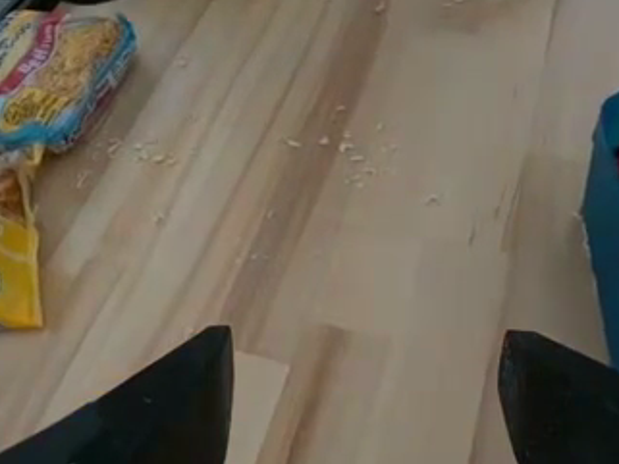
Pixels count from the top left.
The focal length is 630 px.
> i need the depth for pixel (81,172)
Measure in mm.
approximately 406 mm
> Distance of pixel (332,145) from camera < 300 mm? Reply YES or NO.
NO
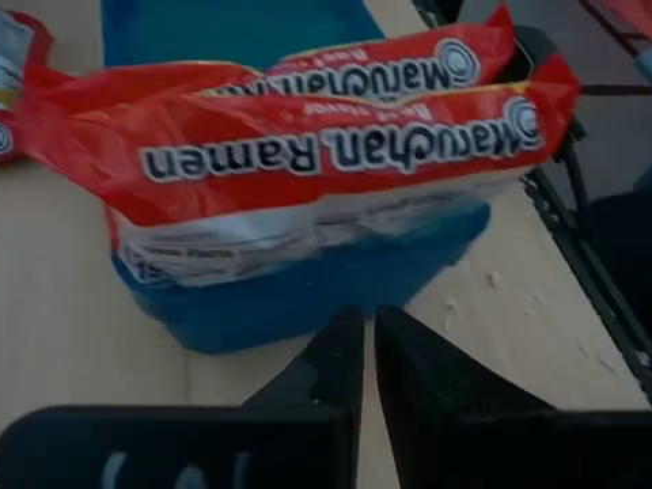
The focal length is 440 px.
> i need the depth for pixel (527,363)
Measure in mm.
approximately 205 mm
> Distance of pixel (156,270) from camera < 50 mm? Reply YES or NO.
NO
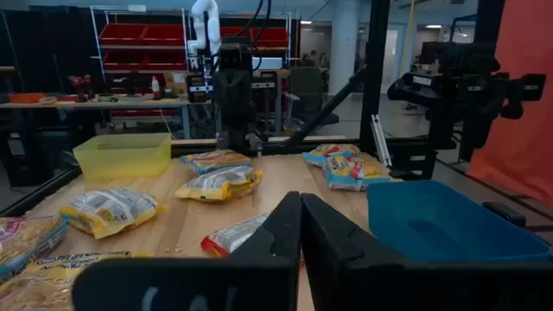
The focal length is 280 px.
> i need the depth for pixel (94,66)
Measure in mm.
approximately 3418 mm
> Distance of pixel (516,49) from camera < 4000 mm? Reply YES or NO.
YES
